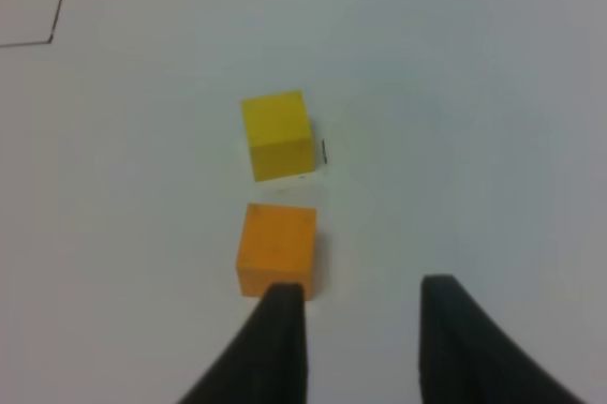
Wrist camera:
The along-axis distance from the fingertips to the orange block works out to 0.222 metres.
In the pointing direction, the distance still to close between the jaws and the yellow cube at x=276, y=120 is 0.292 metres.
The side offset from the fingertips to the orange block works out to 0.027 metres to the left.
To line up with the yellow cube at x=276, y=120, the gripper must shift left.
